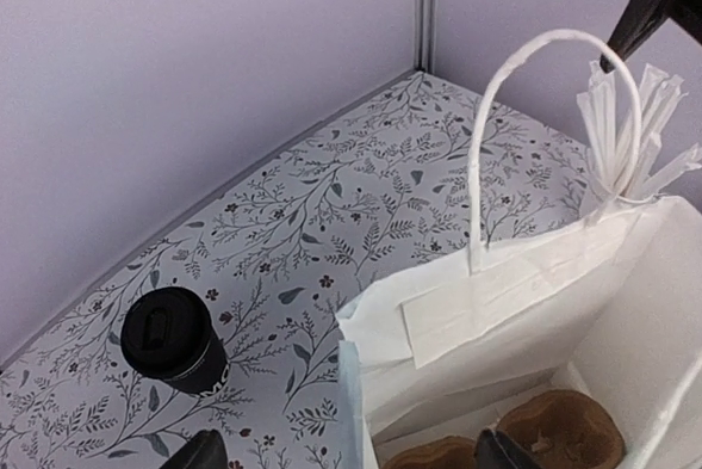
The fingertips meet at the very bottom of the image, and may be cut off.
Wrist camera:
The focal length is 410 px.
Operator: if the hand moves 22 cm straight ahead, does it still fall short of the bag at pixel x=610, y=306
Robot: No.
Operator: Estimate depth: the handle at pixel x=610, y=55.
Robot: About 14 cm.
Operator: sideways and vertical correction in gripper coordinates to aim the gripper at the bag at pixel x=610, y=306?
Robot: Right 21 cm, down 8 cm.
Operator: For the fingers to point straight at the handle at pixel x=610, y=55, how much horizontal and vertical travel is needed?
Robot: Right 11 cm, up 10 cm.
